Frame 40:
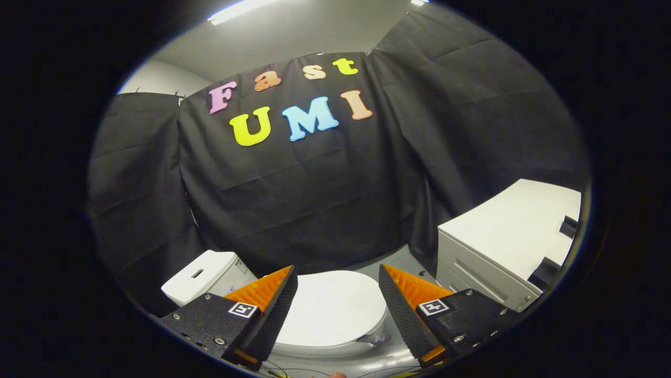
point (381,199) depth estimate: 1.176 metres.
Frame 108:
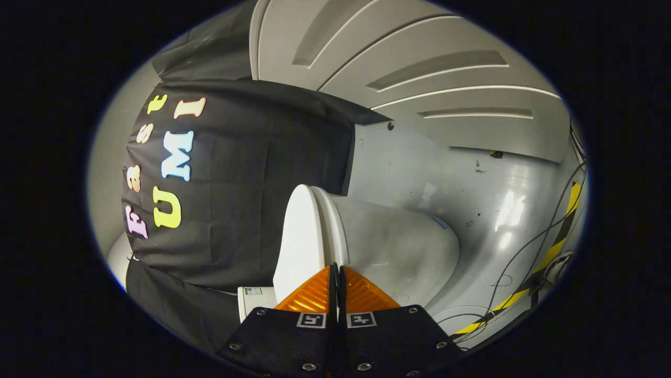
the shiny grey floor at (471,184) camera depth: 0.335 metres.
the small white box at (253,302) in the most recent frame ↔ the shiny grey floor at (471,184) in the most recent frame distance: 0.705 metres.
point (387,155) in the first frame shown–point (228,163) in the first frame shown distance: 1.121 metres.
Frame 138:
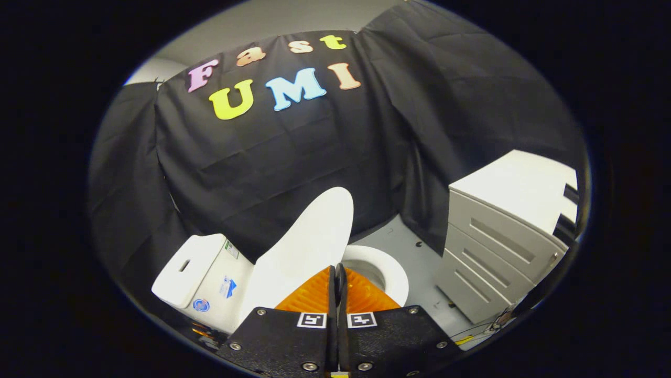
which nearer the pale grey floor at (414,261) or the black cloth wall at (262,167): The pale grey floor.
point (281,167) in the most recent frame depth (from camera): 0.977 metres.
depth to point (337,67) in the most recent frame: 0.891 metres.
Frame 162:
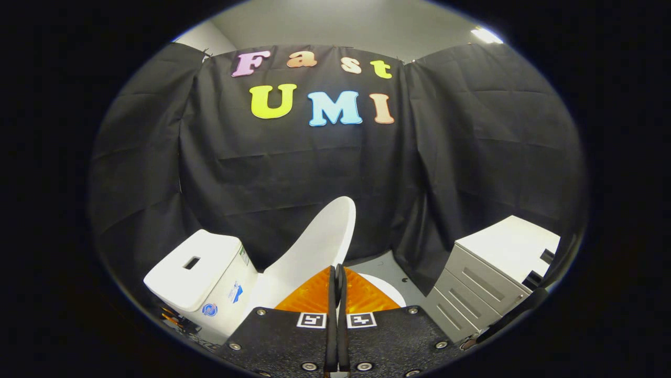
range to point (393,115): 1.113 metres.
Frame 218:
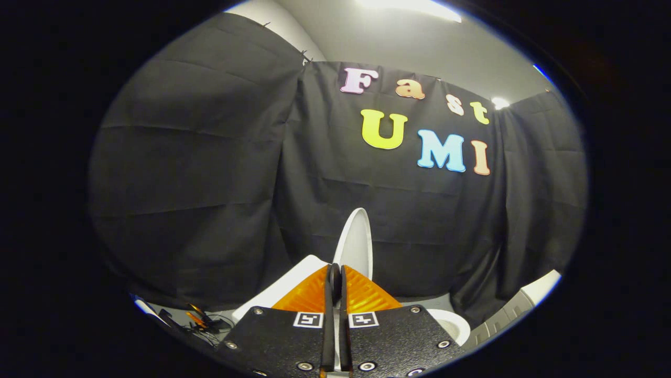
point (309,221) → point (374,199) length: 0.428 metres.
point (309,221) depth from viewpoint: 1.048 metres.
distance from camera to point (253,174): 0.837 metres.
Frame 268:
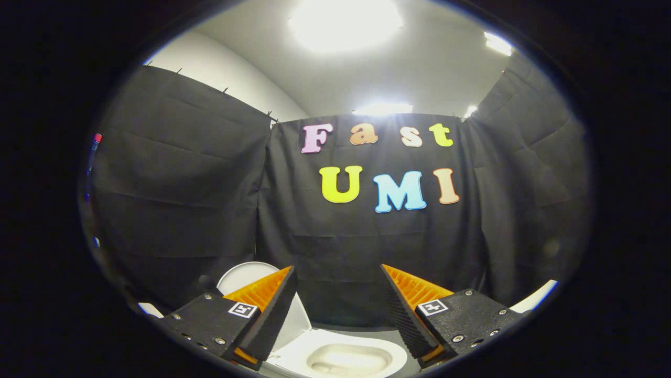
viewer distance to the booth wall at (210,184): 0.883 metres.
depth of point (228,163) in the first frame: 0.999 metres.
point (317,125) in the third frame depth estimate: 0.975 metres.
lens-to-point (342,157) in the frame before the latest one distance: 1.050 metres.
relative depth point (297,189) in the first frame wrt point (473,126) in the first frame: 0.514 metres.
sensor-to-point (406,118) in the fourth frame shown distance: 1.086 metres.
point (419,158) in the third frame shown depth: 0.979 metres.
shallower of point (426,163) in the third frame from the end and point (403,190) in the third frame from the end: Point (426,163) in the third frame from the end.
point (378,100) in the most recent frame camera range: 2.572 metres.
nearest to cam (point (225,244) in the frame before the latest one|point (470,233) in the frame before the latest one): Point (225,244) in the frame before the latest one.
